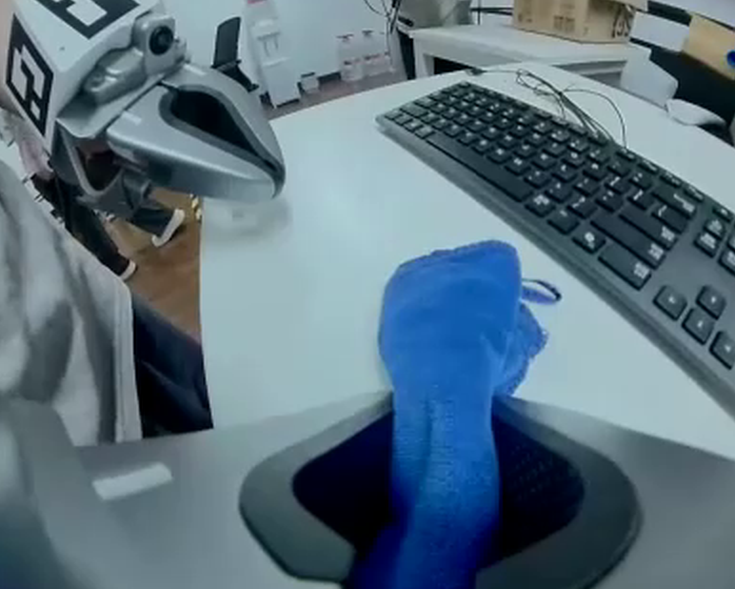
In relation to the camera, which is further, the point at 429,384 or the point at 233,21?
the point at 233,21

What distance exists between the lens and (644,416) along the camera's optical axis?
88mm

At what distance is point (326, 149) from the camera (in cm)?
28.1

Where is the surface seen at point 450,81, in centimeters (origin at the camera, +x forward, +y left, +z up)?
(35.8, -11.2, 32.8)

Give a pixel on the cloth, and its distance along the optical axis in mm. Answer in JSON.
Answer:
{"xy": [452, 345], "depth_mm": 97}

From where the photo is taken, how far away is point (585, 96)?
26.8 cm

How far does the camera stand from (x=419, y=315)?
11.0 centimetres

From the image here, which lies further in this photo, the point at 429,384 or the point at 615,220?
the point at 615,220

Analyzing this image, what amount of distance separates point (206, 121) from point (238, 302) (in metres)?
0.123

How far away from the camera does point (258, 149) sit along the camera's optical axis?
166mm

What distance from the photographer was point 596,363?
108 mm

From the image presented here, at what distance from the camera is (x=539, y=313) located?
0.430 ft

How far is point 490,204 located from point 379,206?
0.267 ft

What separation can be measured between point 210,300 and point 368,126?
24.0cm

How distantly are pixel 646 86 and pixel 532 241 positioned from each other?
0.461 m

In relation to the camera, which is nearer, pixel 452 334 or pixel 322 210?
pixel 452 334

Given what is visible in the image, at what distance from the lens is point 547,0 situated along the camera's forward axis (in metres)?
0.507

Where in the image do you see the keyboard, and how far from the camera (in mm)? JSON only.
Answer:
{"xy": [638, 223], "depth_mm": 117}

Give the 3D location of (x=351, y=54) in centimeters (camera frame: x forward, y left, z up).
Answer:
(267.1, 33.7, 267.2)
